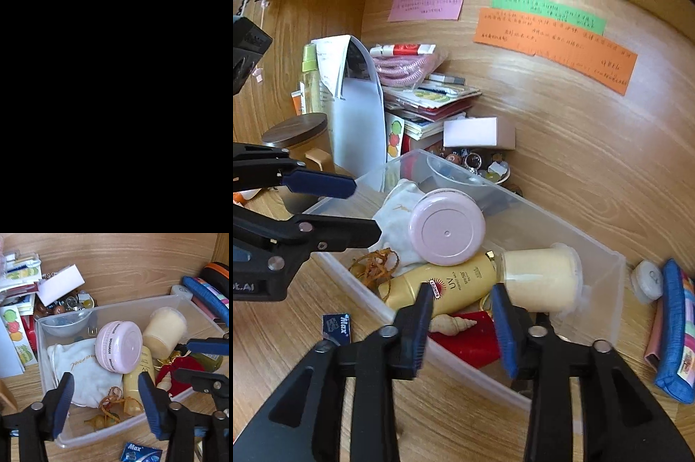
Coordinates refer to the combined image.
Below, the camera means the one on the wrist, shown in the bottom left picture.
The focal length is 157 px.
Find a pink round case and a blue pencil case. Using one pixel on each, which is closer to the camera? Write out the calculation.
Pink round case: at (119, 347), depth ~ 15.9 cm
Blue pencil case: at (214, 301), depth ~ 31.1 cm
Comparison: 15.9 < 31.1
Closer to the camera: pink round case
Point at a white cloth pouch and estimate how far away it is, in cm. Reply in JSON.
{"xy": [86, 368], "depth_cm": 18.2}
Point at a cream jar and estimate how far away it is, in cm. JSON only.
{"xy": [164, 329], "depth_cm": 21.7}
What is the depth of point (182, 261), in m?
0.356
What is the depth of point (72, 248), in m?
0.247
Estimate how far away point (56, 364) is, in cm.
18.5
